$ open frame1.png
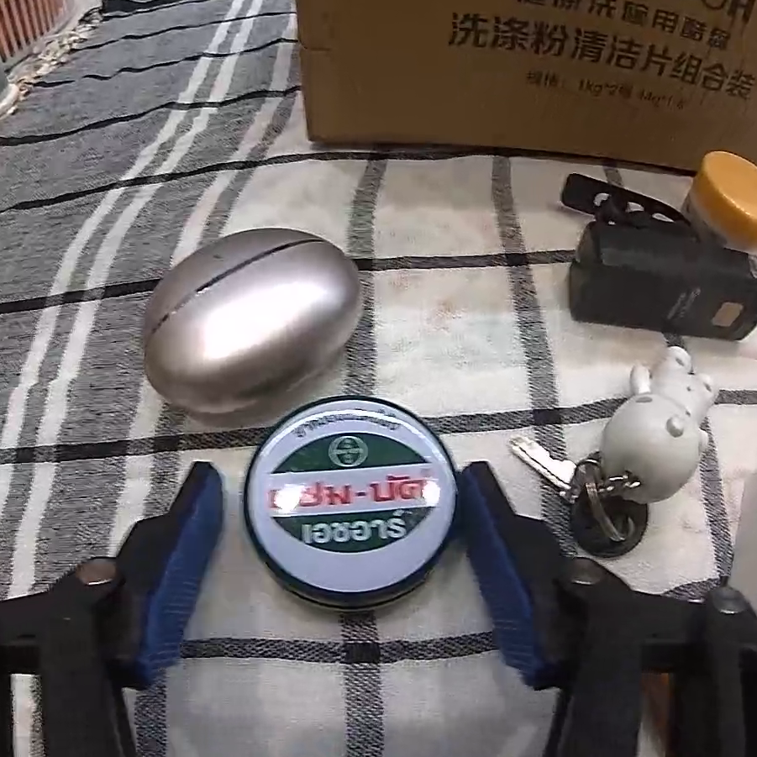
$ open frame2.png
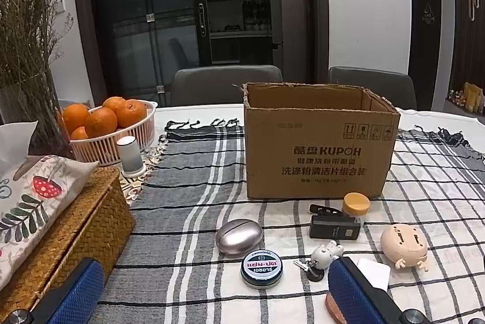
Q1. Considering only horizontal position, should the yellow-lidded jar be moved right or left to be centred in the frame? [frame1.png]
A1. left

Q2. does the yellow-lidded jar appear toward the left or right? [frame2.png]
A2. right

